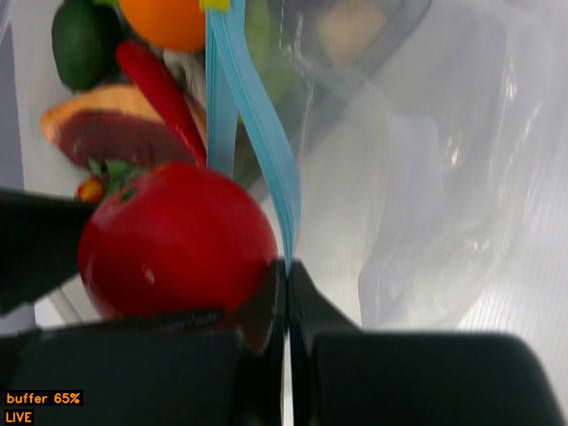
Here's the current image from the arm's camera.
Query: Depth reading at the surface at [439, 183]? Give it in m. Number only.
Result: 0.262
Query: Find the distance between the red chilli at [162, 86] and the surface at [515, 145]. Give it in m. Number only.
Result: 0.266
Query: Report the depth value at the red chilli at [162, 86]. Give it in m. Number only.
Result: 0.300
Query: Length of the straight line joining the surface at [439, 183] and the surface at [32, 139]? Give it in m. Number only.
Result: 0.486
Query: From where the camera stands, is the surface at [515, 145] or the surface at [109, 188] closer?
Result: surface at [515, 145]
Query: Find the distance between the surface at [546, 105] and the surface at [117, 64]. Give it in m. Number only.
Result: 0.363
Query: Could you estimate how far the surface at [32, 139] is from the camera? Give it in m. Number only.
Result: 0.470
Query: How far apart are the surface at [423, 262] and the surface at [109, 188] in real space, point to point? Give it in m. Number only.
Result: 0.317
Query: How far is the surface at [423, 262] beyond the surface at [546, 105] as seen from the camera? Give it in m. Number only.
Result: 0.052
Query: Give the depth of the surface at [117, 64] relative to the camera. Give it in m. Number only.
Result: 0.360
